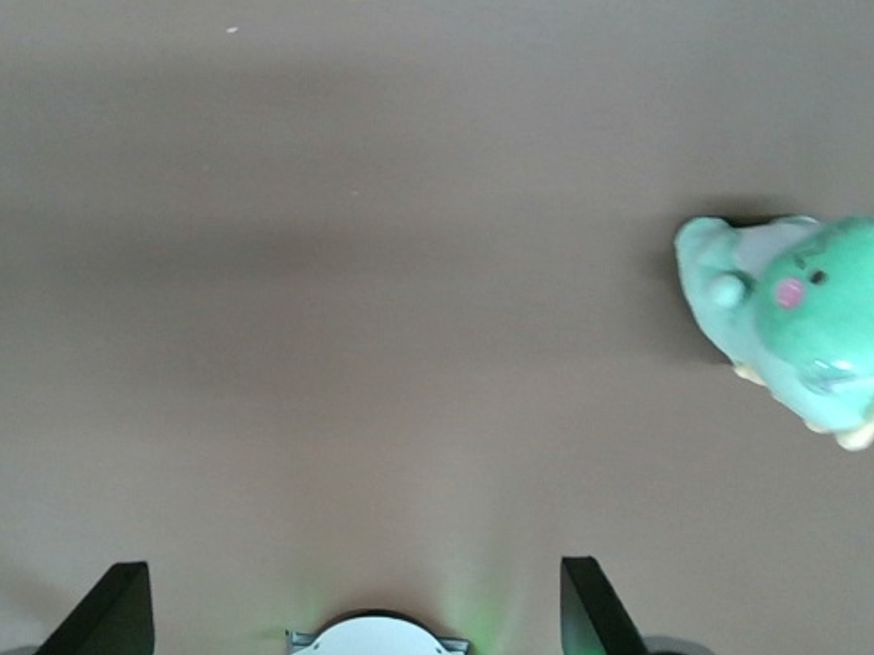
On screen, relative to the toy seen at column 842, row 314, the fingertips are lower.
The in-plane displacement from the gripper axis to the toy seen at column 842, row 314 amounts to 24.6 centimetres to the right and 3.8 centimetres up.
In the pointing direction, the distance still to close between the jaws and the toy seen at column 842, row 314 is 20.5 centimetres.
